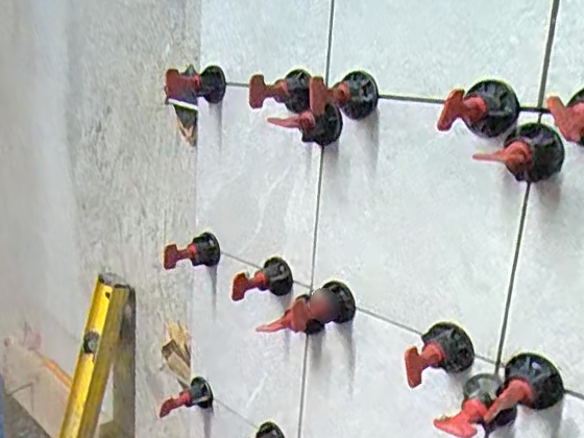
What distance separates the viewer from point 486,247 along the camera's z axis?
0.359 m

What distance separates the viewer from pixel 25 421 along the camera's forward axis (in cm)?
102.1

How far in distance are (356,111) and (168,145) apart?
0.848ft

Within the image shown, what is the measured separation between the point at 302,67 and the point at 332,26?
36mm

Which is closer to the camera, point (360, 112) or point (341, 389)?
point (360, 112)

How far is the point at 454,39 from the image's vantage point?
35.8cm

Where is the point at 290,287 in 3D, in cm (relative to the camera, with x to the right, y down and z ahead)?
(-0.1, 5.5, 48.0)

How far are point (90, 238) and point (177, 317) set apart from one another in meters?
0.215

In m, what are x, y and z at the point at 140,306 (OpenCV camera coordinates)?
(-0.181, 0.104, 0.696)

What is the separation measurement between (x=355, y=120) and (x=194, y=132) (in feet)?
0.666

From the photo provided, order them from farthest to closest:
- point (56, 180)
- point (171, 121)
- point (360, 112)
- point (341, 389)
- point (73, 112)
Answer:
point (56, 180) → point (73, 112) → point (171, 121) → point (341, 389) → point (360, 112)

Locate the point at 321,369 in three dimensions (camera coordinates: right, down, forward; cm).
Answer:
(2.3, 11.8, 46.5)

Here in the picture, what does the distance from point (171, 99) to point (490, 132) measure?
1.005 ft

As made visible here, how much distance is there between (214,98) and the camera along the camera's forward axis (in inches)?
20.46

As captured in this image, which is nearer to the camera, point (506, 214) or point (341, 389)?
point (506, 214)

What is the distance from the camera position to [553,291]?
336 mm

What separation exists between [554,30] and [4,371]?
942mm

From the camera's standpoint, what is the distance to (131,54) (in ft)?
2.211

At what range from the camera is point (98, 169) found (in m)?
0.730

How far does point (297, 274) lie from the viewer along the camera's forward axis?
0.474m

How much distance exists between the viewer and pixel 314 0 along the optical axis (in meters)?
0.425

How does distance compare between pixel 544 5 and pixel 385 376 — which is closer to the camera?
pixel 544 5

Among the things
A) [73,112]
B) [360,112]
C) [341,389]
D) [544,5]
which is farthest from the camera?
[73,112]
